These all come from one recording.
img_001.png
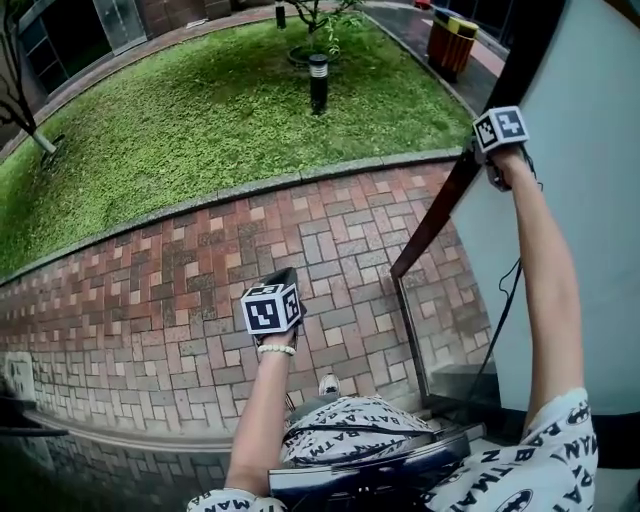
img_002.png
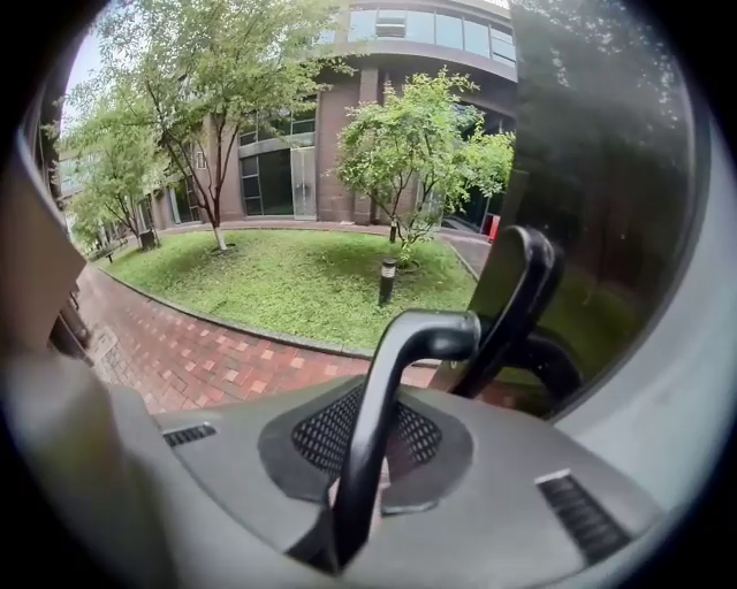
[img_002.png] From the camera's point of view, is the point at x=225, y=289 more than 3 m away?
no
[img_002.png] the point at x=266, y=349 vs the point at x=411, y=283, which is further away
the point at x=411, y=283
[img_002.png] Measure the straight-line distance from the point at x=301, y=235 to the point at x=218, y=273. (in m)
2.28 m
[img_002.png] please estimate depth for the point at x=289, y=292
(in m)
2.02 m
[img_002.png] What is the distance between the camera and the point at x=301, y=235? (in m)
4.14 m
